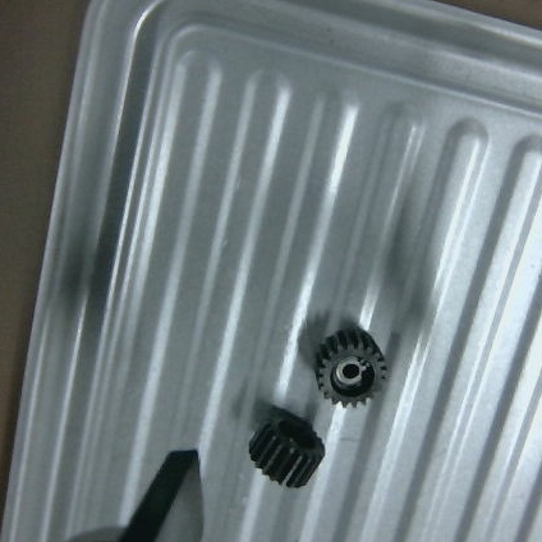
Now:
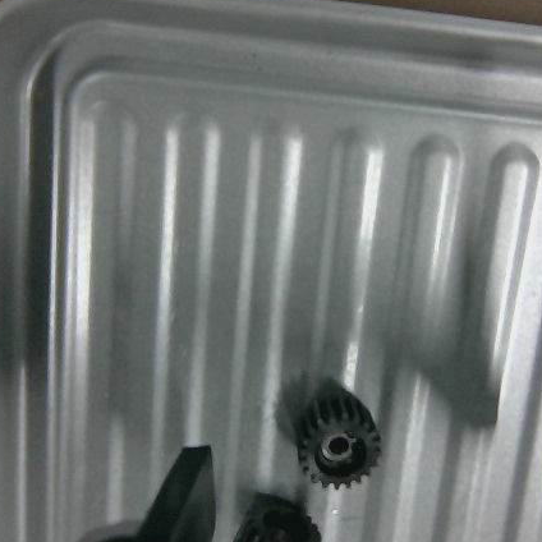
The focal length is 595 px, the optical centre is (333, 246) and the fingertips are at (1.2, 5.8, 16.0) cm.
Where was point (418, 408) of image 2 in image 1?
[420, 351]
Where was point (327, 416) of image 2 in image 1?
[345, 343]
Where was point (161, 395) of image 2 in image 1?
[205, 309]
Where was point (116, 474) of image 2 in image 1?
[155, 373]
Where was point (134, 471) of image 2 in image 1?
[171, 372]
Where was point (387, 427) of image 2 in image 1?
[392, 363]
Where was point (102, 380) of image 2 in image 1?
[157, 288]
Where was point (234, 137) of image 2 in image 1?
[302, 96]
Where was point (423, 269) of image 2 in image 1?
[443, 231]
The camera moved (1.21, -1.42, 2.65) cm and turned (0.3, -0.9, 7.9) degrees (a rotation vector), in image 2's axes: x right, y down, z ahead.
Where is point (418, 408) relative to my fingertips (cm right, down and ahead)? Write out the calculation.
Match in image 1: (420, 351)
Lens distortion: small
Corrected for the turn = (420, 351) rotated by (-0.3, 0.9, -7.9) degrees = (444, 341)
Disparity in y = 341 - 408 = -67 px
Pixels from centre = 341 - 246 = 95 px
Depth = (focal length * move down - pixels from centre * move ahead) / disparity = (595 * (-1.42) - 95 * 2.65) / (-67) = (-844.9 - 251.75) / (-67) = -1096.65 / (-67) = 16.4 cm
Right of the camera = (x - centre x) * depth / focal length = (418 - 333) * 16.4 / 595 = 2.3 cm
Down from the camera = (y - centre y) * depth / focal length = (408 - 246) * 16.4 / 595 = 4.5 cm
Offset = (right, down, depth) - fingertips = (2.3, 4.5, 16.4) - (1.2, 5.8, 16.0) = (1.1, -1.3, 0.4) cm
Between the fingers? maybe
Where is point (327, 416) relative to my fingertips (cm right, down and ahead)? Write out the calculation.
Match in image 1: (345, 343)
Lens distortion: small
Corrected for the turn = (345, 343) rotated by (-0.3, 0.9, -7.9) degrees = (368, 343)
Disparity in y = 343 - 416 = -73 px
Pixels from centre = 343 - 246 = 97 px
Depth = (focal length * move down - pixels from centre * move ahead) / disparity = (595 * (-1.42) - 97 * 2.65) / (-73) = (-844.9 - 257.05) / (-73) = -1101.95 / (-73) = 15.1 cm
Right of the camera = (x - centre x) * depth / focal length = (327 - 333) * 15.1 / 595 = -0.2 cm
Down from the camera = (y - centre y) * depth / focal length = (416 - 246) * 15.1 / 595 = 4.3 cm
Offset = (right, down, depth) - fingertips = (-0.2, 4.3, 15.1) - (1.2, 5.8, 16.0) = (-1.4, -1.5, -0.9) cm
Between the fingers? maybe
